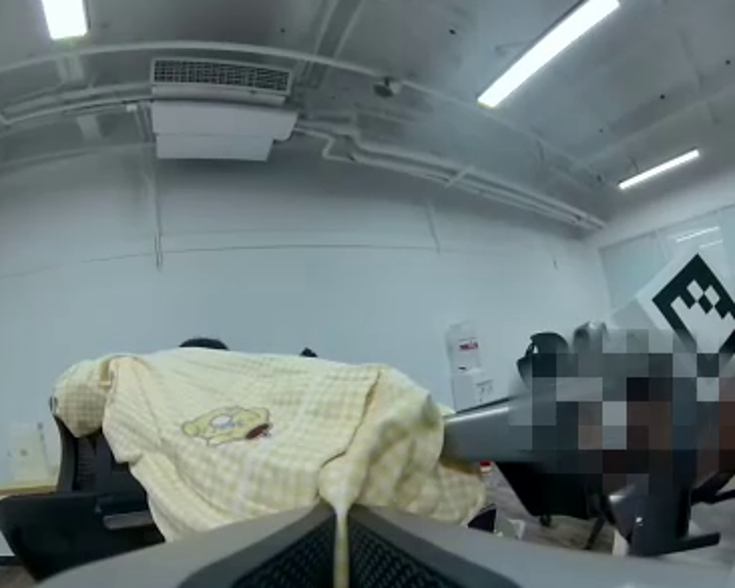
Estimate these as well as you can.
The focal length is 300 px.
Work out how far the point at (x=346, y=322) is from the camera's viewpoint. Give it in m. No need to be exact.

2.54 meters.

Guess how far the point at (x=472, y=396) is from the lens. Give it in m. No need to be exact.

2.60 meters.

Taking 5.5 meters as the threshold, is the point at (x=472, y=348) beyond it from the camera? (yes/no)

No.

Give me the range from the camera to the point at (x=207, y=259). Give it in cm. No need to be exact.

215 centimeters.

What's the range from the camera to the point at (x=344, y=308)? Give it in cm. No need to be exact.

257 centimeters.

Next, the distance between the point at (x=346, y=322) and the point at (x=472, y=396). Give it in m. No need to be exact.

1.33 meters.

